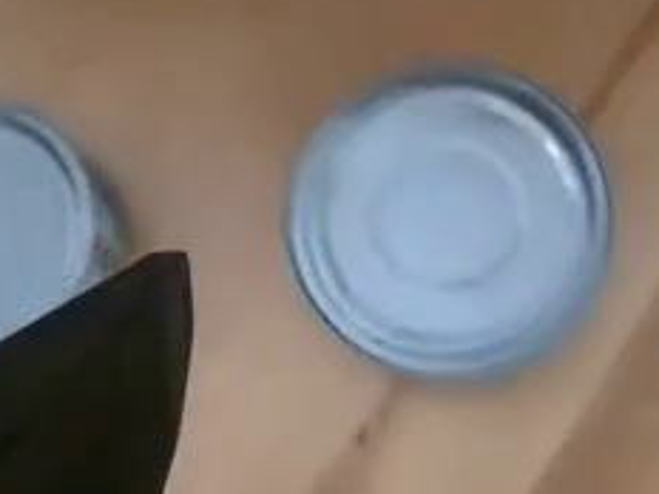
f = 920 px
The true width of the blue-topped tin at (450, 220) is 8.7 centimetres.
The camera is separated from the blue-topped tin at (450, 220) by 25.1 centimetres.
